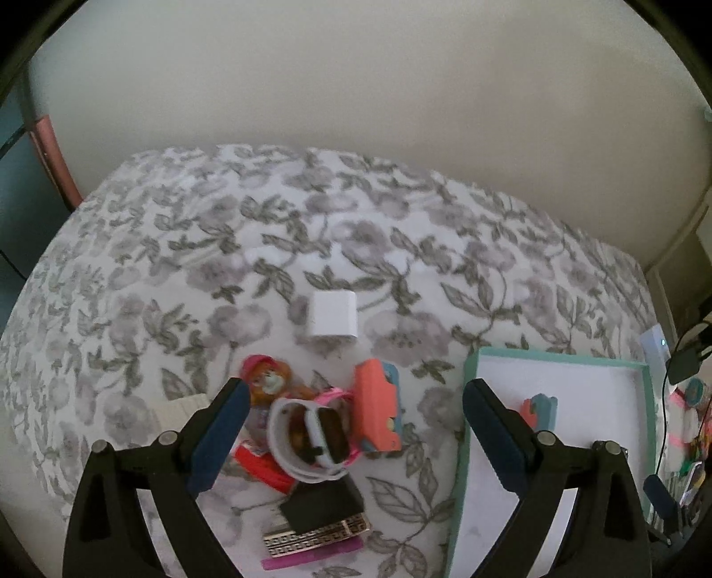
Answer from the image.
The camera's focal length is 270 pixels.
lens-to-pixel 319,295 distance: 23 cm
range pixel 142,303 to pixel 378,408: 28 cm
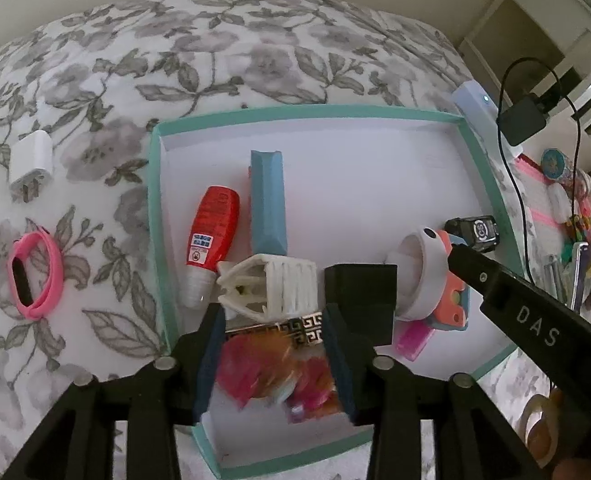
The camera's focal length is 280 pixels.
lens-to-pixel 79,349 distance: 14 cm
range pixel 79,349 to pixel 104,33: 35 cm
